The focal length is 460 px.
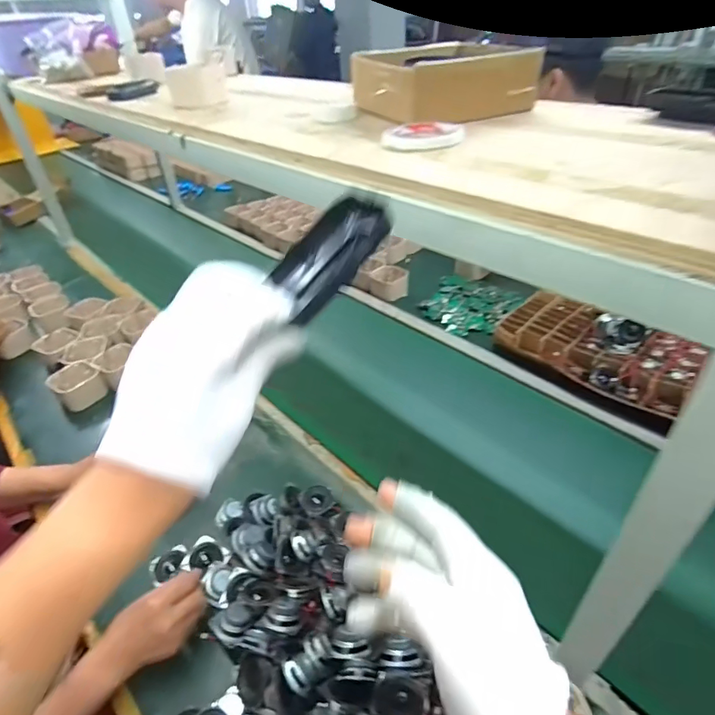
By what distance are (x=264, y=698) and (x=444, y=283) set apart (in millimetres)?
1007

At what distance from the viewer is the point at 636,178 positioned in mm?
389

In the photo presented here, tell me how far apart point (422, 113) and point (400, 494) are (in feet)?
1.577

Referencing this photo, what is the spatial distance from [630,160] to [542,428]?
602 millimetres

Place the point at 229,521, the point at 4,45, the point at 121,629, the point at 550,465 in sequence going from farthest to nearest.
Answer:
the point at 4,45, the point at 550,465, the point at 229,521, the point at 121,629

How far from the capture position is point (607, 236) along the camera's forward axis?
31.8 cm

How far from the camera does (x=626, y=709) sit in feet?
1.690

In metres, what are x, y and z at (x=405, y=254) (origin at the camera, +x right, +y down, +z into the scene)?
(0.150, -0.320, 1.429)

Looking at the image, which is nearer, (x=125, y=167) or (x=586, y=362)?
(x=586, y=362)

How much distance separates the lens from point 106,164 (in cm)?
237.1

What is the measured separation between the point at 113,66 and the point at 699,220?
5.255 ft

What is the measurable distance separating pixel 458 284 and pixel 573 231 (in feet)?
3.095

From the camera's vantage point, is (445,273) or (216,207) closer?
(445,273)

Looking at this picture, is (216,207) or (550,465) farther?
(216,207)

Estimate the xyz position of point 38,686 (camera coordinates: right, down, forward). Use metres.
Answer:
(-0.164, 0.168, 0.236)

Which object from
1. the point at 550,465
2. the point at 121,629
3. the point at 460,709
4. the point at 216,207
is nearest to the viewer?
the point at 460,709

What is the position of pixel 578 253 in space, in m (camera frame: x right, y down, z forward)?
(0.162, -0.076, 0.338)

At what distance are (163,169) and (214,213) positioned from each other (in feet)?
0.929

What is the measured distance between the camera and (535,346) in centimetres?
98.4

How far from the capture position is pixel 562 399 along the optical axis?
913mm

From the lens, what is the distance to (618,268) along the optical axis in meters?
0.320

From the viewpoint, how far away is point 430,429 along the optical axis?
105.9 centimetres

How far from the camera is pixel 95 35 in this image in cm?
127.7
